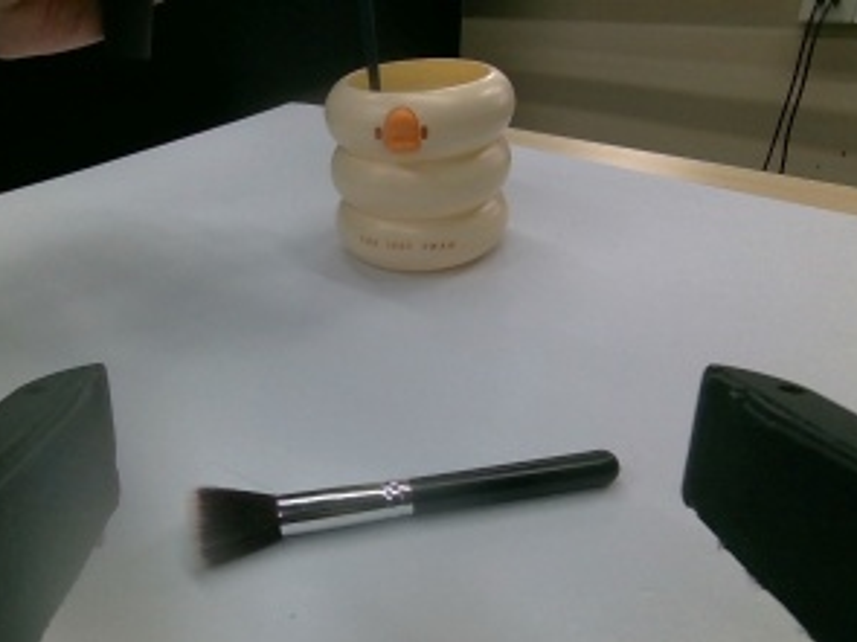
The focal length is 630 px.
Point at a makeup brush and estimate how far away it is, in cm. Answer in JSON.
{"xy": [248, 518], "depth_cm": 21.2}
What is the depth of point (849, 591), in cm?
6.7
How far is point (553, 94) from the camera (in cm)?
159.0
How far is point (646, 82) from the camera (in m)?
1.42
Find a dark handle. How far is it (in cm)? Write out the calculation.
Pixel: (588, 472)
Opposite edges: (415, 496), (616, 465)
Size in the image = √((616 - 415)² + (496 - 465)²) = 203 px
Real size ≈ 7.1 cm
Depth = focal length × real size / size in the image = 630 × 7.1 / 203 = 22.0 cm
